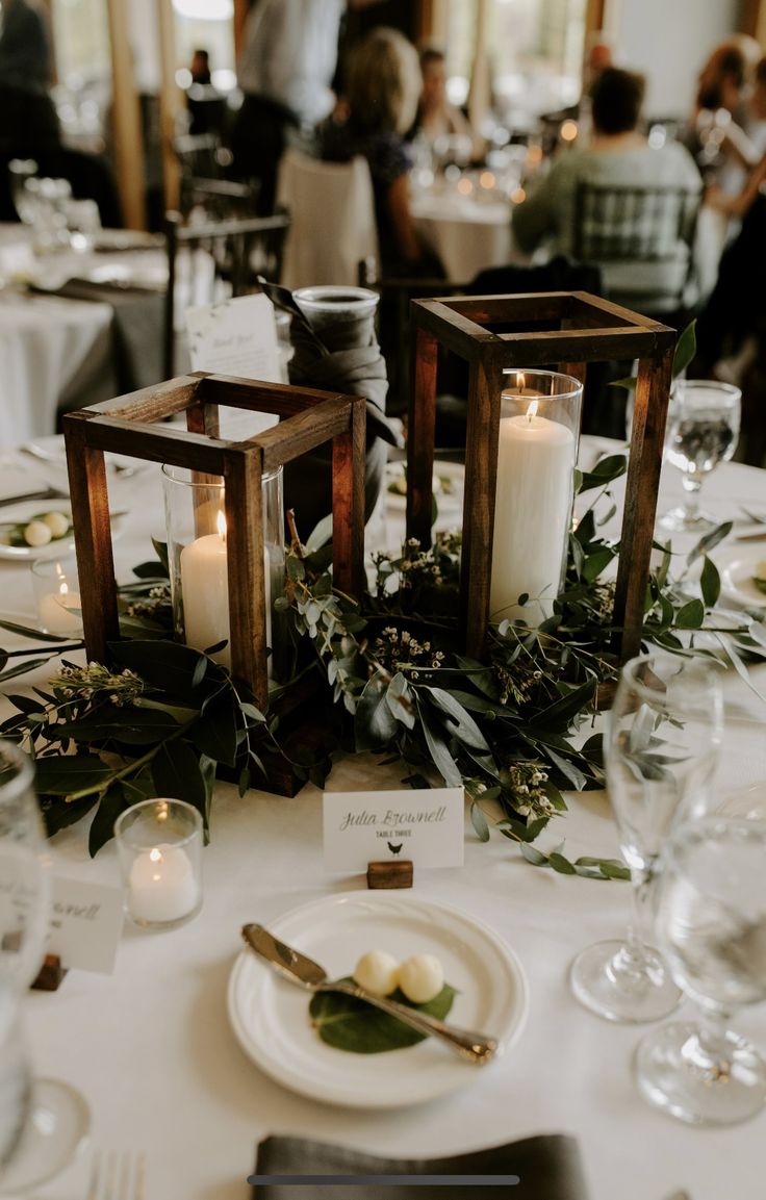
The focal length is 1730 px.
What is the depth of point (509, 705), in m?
1.158
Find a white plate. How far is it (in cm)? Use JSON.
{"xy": [338, 954], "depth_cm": 98.0}
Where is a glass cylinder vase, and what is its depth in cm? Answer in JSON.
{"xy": [533, 492], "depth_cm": 117.9}
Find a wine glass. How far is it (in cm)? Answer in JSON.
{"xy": [646, 815], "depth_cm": 94.5}
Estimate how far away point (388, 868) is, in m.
1.047
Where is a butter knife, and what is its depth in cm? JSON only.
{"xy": [392, 1009], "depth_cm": 92.6}
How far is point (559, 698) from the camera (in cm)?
116.2
